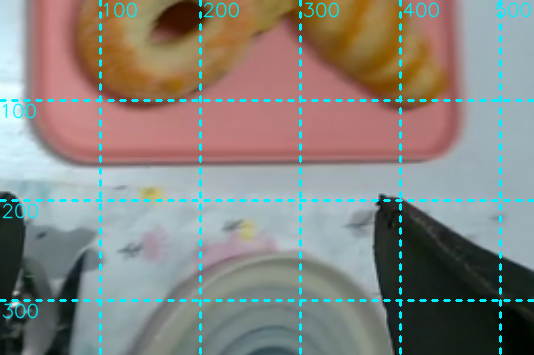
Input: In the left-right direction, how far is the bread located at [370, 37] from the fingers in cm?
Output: 10.1 to the right
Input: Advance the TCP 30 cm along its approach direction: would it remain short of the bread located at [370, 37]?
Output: No.
